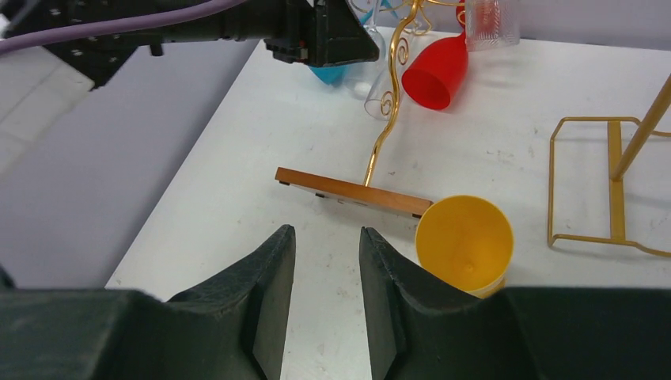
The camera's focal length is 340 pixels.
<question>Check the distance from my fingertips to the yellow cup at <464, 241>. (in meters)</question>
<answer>~0.25 meters</answer>
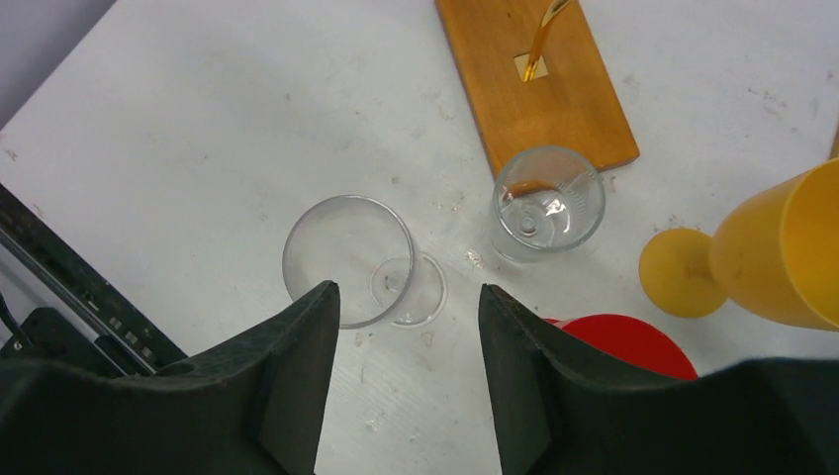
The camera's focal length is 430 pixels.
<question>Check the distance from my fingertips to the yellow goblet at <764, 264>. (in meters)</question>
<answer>~0.19 meters</answer>
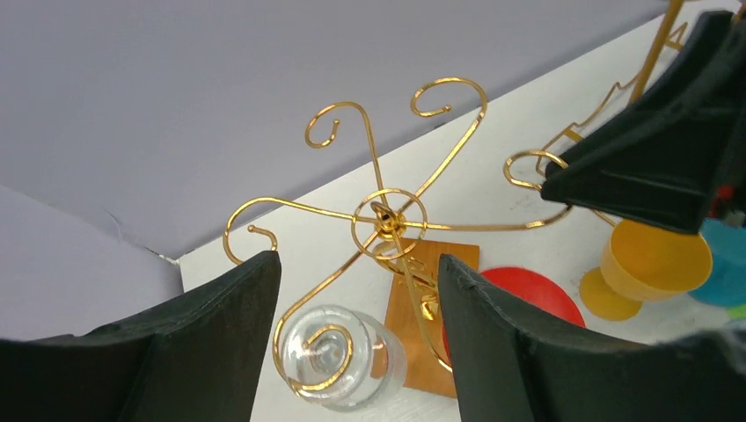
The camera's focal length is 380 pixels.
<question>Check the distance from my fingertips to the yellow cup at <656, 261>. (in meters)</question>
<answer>~0.40 meters</answer>
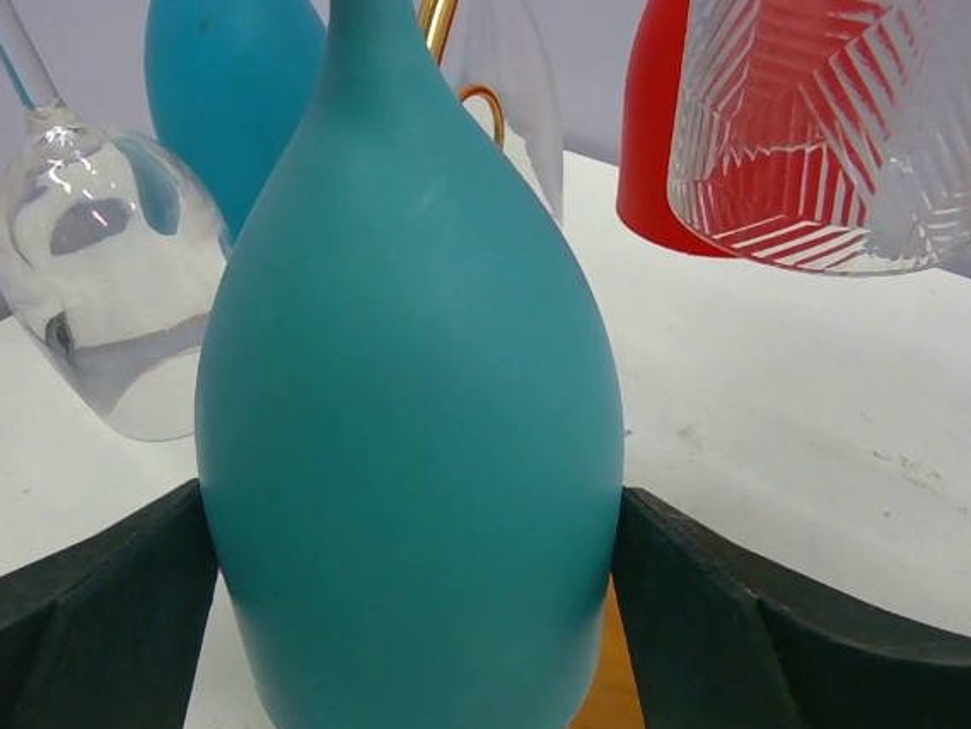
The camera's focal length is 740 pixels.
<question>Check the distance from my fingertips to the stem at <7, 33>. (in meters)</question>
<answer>~0.16 meters</answer>
